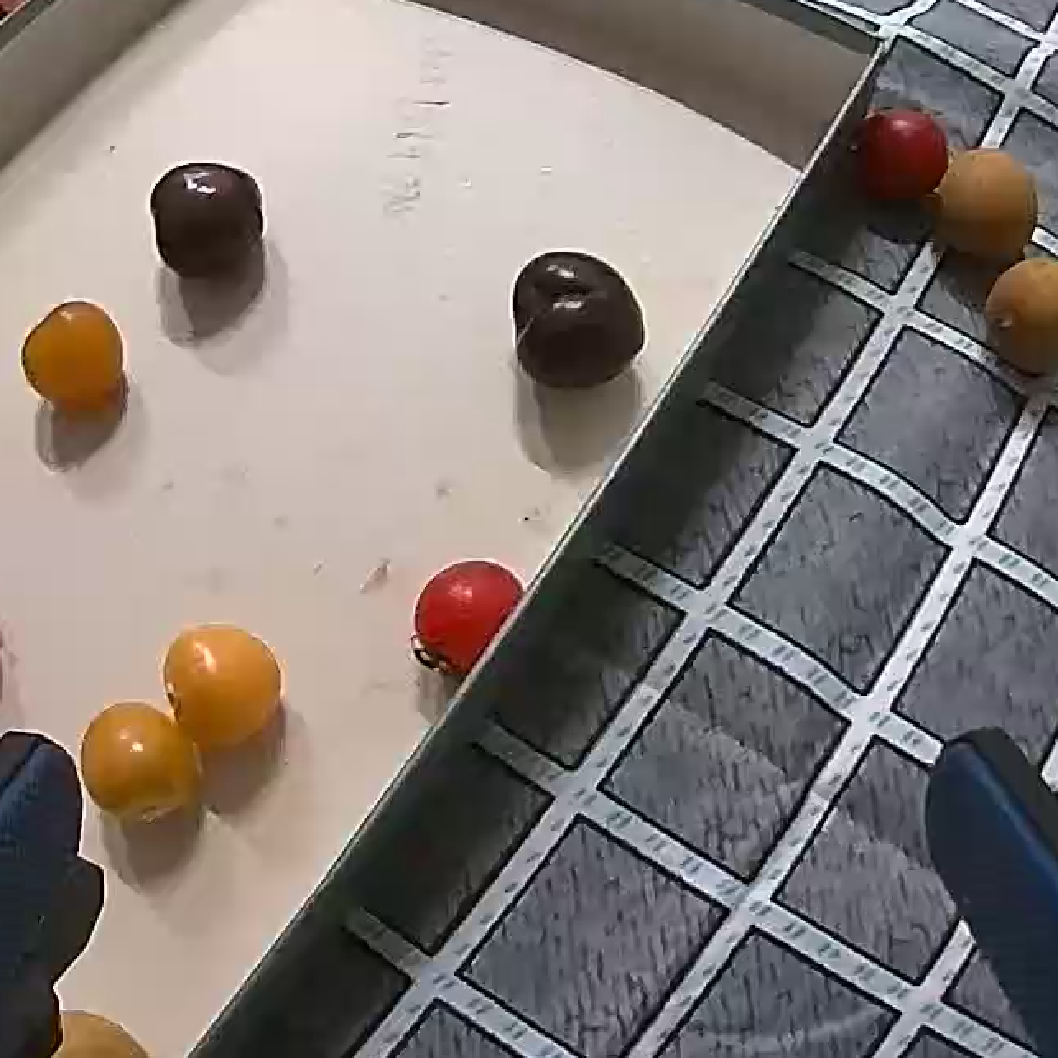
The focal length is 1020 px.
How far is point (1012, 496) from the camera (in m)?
0.20
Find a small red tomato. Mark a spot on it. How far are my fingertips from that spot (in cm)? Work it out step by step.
Where the fingertips would meet: pixel (506, 734), depth ≈ 12.9 cm
Small red tomato: pixel (464, 604), depth ≈ 17.8 cm
Forward = object depth − fingertip depth = 17.8 − 12.9 = 4.9 cm
Right of the fingertips ≈ -0.7 cm
Down from the fingertips ≈ -1.0 cm
Straight-line distance = √(forward² + right² + down²) = √(4.9² + (-0.7)² + (-1.0)²) = 5.0 cm
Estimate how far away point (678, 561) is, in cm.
19.8
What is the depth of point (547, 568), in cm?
16.4
